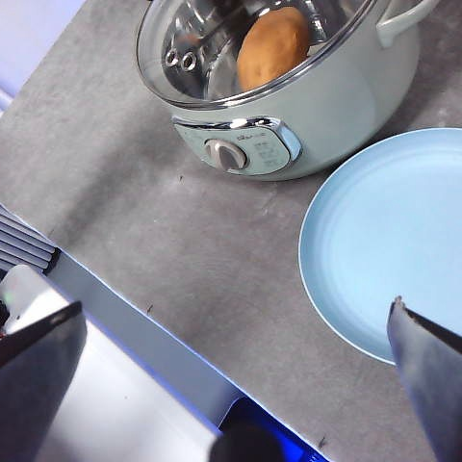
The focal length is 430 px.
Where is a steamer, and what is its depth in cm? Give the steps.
Location: (347, 106)
Edge pixels: (151, 90), (406, 90)
Size in the image = 406 - 151 = 255 px
True size: about 22.6 cm
Distance from the camera = focal length * true size / size in the image = 430 * 22.6 / 255 = 38.1 cm
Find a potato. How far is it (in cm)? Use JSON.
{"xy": [273, 46], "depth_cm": 38.6}
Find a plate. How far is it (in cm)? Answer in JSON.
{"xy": [433, 231], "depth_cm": 35.6}
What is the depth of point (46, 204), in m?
0.62
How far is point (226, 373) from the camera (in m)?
0.39
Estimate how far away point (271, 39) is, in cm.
38.7
